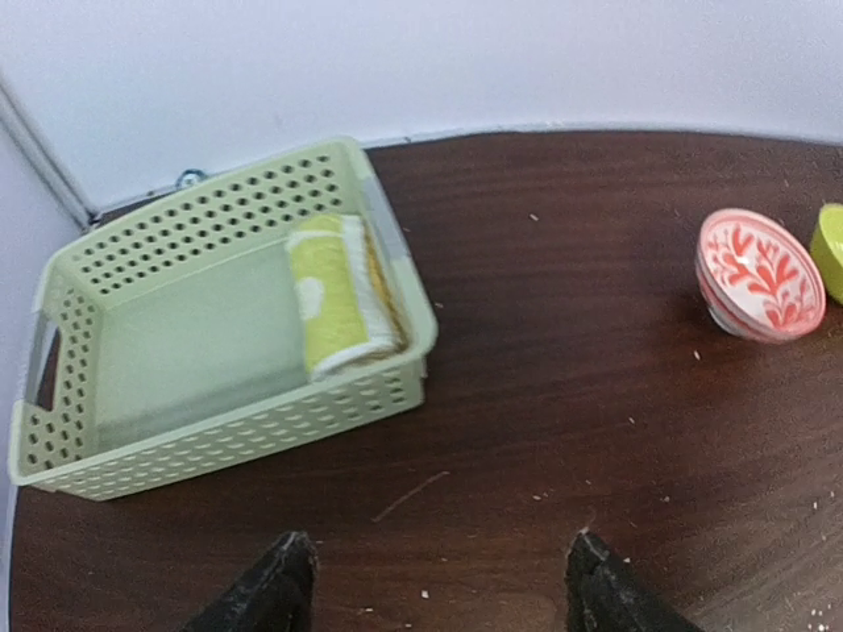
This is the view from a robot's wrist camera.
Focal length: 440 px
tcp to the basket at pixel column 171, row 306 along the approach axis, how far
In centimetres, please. Roughly 25.9 cm.
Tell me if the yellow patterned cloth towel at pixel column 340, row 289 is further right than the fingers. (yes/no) No.
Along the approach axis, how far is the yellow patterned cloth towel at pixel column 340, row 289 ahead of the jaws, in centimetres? Close to 19.6 cm.
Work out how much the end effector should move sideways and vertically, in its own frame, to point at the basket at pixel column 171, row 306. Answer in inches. Shift 9.3 in left and 1.5 in down.
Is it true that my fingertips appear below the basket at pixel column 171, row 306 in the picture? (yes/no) Yes.
